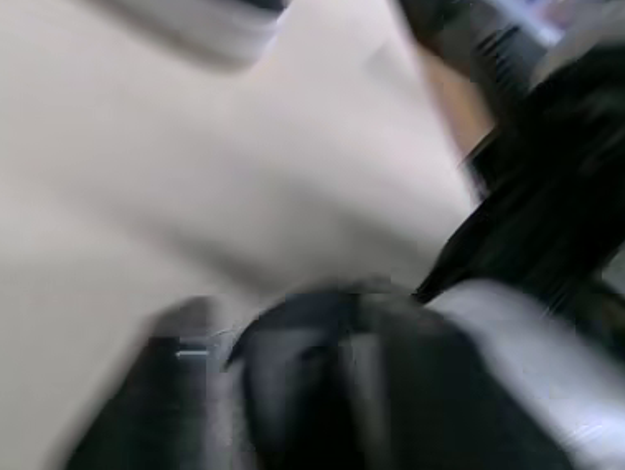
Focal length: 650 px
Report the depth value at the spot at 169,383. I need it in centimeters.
Roughly 7.1 cm.

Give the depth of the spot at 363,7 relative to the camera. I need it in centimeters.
The camera is 46.2 cm from the spot at 363,7.

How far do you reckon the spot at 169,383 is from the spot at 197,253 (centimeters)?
Close to 10.1 cm.

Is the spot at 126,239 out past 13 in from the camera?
no

